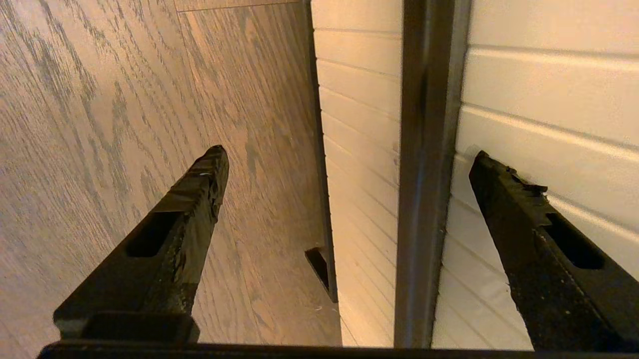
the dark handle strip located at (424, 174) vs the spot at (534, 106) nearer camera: the spot at (534, 106)
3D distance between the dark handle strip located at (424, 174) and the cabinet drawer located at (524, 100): 5 centimeters
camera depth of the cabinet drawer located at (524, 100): 10 centimeters
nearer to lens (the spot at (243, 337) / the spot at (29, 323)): the spot at (29, 323)
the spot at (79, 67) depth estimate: 29 centimeters
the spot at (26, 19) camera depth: 27 centimeters
